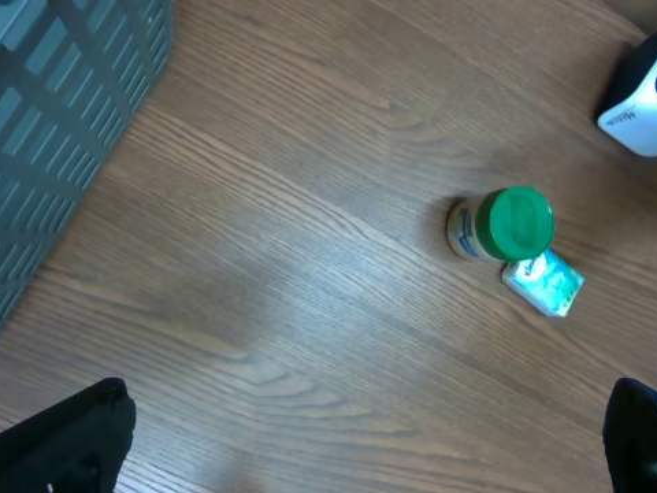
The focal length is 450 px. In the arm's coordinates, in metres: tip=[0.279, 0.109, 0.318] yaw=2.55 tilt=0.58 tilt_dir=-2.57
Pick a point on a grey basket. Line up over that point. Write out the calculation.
Grey basket: pixel (34, 70)
Going straight down, the gripper lands at: (257, 307)
Error right in the picture ≈ -0.110 m
Error up in the picture ≈ 0.115 m
Picture right, in the arm's axes = (cos(yaw), sin(yaw)) = (cos(2.55), sin(2.55)) = (-0.830, 0.558)
Picture up, in the arm's axes = (-sin(yaw), cos(yaw)) = (-0.558, -0.830)
Move = error right × picture right + error up × picture up = -0.110 × (-0.830, 0.558) + 0.115 × (-0.558, -0.830) = (0.027, -0.157) m
Target = tip + move = (0.279, 0.109) + (0.027, -0.157) = (0.306, -0.048) m
Length of the move = √(0.027² + (-0.157)²) = 0.159 m
Lined up already (within 0.02 m)? 0.159 ≥ 0.02, so no
